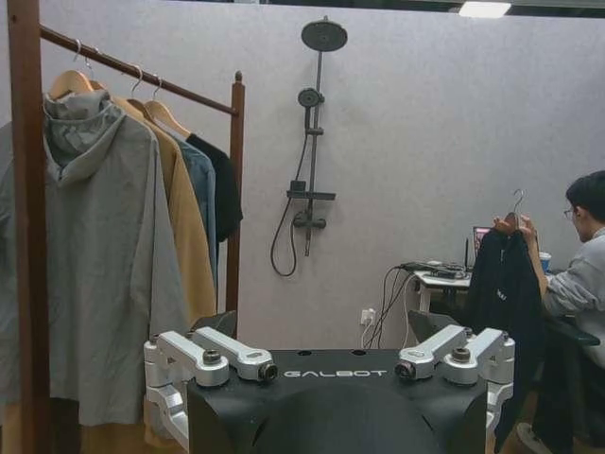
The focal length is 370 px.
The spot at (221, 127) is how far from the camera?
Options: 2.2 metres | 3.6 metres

2.2 metres

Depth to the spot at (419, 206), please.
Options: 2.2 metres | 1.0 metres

2.2 metres

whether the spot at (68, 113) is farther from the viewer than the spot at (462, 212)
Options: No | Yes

No

